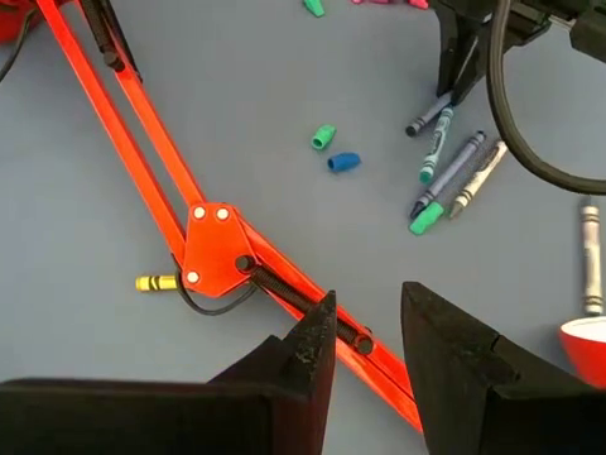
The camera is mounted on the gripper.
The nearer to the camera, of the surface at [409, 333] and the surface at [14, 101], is the surface at [409, 333].
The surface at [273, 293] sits 22 cm from the camera.
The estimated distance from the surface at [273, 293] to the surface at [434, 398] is 15 cm.
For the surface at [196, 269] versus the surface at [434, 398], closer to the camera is the surface at [434, 398].
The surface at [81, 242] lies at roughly 27 cm from the camera.
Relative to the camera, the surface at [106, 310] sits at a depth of 25 cm.
